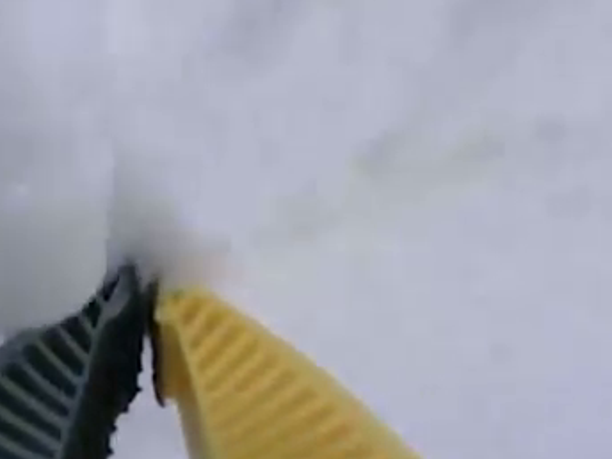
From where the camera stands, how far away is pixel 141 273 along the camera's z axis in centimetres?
12.4

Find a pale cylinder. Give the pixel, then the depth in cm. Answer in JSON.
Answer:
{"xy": [9, 187], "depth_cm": 10.8}

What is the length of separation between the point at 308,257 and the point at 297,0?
4.5 centimetres

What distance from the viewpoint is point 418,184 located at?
12.1cm

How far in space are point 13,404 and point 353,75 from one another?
60 millimetres

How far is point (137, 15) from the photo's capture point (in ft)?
0.315

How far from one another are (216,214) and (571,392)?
0.269 ft

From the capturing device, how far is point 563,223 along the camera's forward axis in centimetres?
12.9

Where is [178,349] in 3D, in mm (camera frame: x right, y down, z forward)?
(-18, 17, 114)

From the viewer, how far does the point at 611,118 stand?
0.116 metres

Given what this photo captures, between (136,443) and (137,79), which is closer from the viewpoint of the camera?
(137,79)

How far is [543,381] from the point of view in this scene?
0.158 m

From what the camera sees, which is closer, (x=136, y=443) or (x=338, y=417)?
(x=338, y=417)

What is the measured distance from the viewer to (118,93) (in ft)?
0.339

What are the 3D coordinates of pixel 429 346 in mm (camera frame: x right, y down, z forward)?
(21, 20, 147)

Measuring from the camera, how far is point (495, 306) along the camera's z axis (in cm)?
14.1

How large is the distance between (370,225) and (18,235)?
0.173 ft
